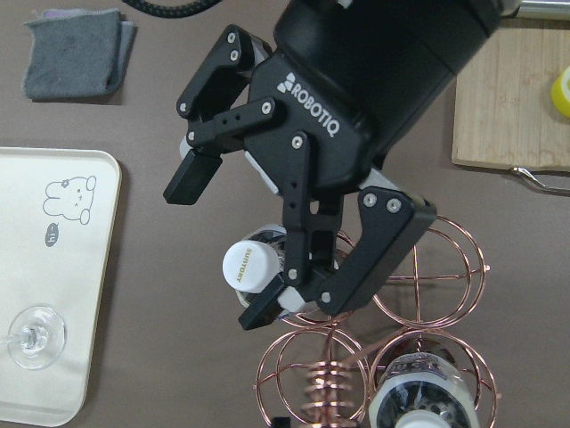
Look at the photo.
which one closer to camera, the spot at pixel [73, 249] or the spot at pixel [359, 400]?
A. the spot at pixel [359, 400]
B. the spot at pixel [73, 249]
A.
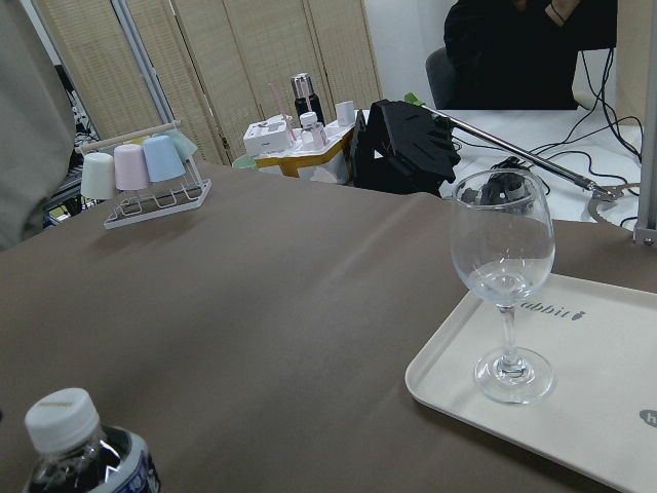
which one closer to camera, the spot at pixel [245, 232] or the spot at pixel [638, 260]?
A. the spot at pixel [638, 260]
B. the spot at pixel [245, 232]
A.
